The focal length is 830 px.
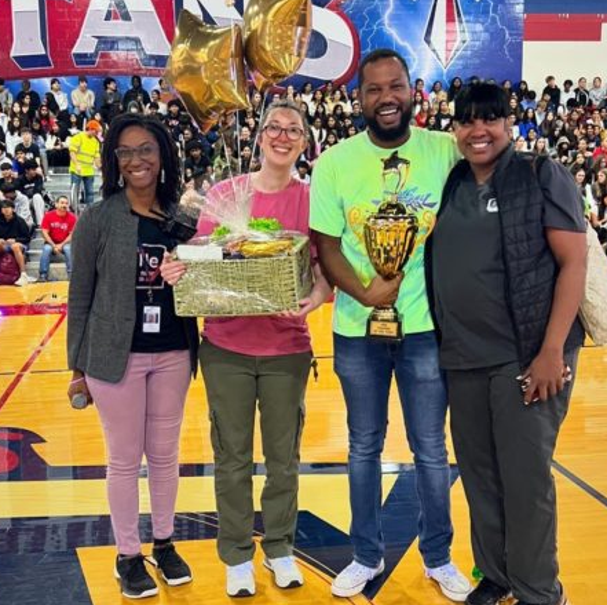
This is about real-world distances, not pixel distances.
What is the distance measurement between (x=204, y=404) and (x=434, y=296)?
256 centimetres

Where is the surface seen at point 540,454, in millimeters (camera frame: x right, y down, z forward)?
(633, 404, 2239)

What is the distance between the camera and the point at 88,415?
4.43m

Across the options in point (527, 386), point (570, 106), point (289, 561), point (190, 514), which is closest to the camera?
point (527, 386)

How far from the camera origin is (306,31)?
8.95 ft

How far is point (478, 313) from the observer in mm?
2225

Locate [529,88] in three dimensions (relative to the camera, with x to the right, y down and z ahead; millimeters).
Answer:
(4520, -4273, 16501)

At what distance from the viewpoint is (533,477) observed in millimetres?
2253

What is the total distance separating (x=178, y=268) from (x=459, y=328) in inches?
30.8

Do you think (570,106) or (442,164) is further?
(570,106)

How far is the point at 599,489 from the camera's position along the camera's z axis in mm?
3352

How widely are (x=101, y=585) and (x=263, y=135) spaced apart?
58.5 inches

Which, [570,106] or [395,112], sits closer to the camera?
[395,112]

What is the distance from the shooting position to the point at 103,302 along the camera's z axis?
2420 mm

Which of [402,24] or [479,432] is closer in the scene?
[479,432]

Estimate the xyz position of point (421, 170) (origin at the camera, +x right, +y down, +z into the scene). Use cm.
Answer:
(33, -37, 230)

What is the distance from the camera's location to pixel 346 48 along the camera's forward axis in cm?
1599

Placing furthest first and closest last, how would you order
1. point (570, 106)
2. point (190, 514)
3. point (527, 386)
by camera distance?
point (570, 106)
point (190, 514)
point (527, 386)

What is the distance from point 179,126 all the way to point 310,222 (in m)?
10.9

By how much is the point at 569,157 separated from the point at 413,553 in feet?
39.3

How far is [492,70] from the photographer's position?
16473 millimetres

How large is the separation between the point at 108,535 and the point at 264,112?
1.60 m

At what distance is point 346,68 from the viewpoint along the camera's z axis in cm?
1604
